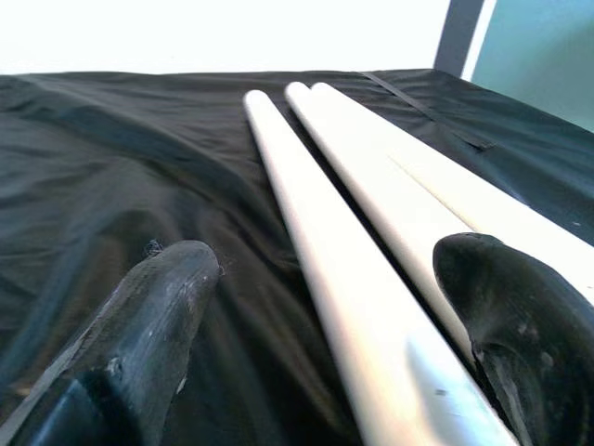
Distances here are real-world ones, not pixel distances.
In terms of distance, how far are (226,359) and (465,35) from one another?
64.6cm

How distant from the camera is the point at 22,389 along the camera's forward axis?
13.5cm

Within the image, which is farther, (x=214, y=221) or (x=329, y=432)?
(x=214, y=221)

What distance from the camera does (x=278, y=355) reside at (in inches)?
6.06

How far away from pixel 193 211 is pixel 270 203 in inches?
1.97

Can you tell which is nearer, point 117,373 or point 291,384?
point 117,373

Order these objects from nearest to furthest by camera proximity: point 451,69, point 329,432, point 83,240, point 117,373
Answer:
point 117,373
point 329,432
point 83,240
point 451,69

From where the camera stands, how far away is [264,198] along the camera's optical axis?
254mm

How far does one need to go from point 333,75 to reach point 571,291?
1.748 ft

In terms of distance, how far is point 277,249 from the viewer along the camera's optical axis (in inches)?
8.41

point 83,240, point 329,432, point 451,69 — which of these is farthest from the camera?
point 451,69

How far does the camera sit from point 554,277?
67 millimetres

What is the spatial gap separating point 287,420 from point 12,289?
0.14 meters

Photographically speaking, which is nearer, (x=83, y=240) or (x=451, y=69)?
(x=83, y=240)

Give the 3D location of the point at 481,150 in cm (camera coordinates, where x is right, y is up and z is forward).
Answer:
(16.7, 6.0, 34.1)

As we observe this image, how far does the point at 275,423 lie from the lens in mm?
132

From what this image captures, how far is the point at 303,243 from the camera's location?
0.602ft

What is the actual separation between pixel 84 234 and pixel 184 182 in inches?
3.16

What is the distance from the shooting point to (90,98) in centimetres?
37.9

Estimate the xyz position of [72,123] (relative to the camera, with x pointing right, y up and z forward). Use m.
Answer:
(-0.196, 0.082, 0.326)

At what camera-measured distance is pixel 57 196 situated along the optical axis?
240 mm

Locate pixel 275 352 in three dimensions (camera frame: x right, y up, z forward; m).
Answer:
(-0.009, -0.056, 0.155)

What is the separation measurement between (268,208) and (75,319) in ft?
0.41
